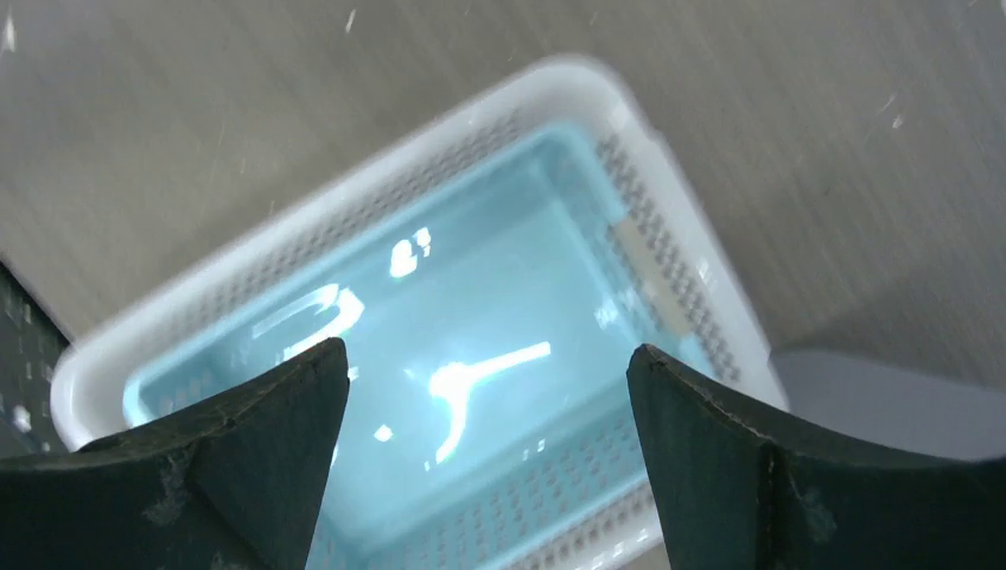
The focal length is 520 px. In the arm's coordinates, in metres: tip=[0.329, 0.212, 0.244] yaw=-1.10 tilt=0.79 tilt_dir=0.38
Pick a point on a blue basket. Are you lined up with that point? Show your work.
Blue basket: at (483, 303)
Spot straight below the gripper: (464, 289)
Gap right in the picture ≈ 0.014 m
Gap up in the picture ≈ -0.009 m
Picture right, in the arm's axes = (cos(yaw), sin(yaw)) = (cos(-1.10), sin(-1.10)) = (0.454, -0.891)
Picture up, in the arm's axes = (-sin(yaw), cos(yaw)) = (0.891, 0.454)
Move = gap right · picture right + gap up · picture up = 0.014 · (0.454, -0.891) + (-0.009) · (0.891, 0.454) = (-0.002, -0.017) m
Goal = tip + move = (0.329, 0.212) + (-0.002, -0.017) = (0.327, 0.195) m
Length of the move = √((-0.002)² + (-0.017)²) = 0.017 m
Lined up (within 0.02 m)? 0.017 < 0.02, so yes
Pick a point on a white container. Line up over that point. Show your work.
White container: at (567, 94)
Spot straight below the gripper: (464, 289)
Gap right in the picture ≈ 0.051 m
Gap up in the picture ≈ 0.110 m
Picture right, in the arm's axes = (cos(yaw), sin(yaw)) = (cos(-1.10), sin(-1.10)) = (0.454, -0.891)
Picture up, in the arm's axes = (-sin(yaw), cos(yaw)) = (0.891, 0.454)
Move = gap right · picture right + gap up · picture up = 0.051 · (0.454, -0.891) + 0.110 · (0.891, 0.454) = (0.121, 0.004) m
Goal = tip + move = (0.329, 0.212) + (0.121, 0.004) = (0.450, 0.216) m
Length of the move = √(0.121² + 0.004²) = 0.121 m
Already lined up (within 0.02 m)? 0.121 ≥ 0.02, so no
